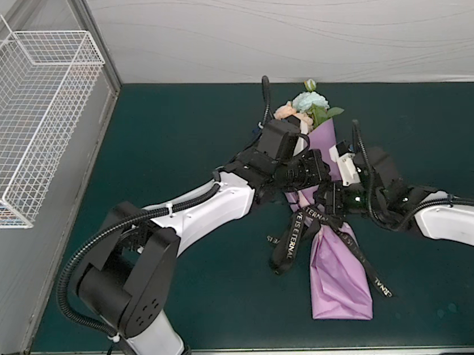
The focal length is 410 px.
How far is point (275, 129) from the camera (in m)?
0.705
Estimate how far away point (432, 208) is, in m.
0.630
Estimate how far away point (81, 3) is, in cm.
102.6
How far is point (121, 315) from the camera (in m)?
0.450
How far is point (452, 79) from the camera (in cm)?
129.2
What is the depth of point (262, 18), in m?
1.094
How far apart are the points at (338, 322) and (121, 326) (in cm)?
47.9
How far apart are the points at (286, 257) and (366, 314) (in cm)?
19.3
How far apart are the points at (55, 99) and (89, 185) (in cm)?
42.7
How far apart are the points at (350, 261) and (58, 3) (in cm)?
90.4
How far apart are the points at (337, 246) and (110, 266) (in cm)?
50.3
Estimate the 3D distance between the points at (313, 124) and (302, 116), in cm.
3.7
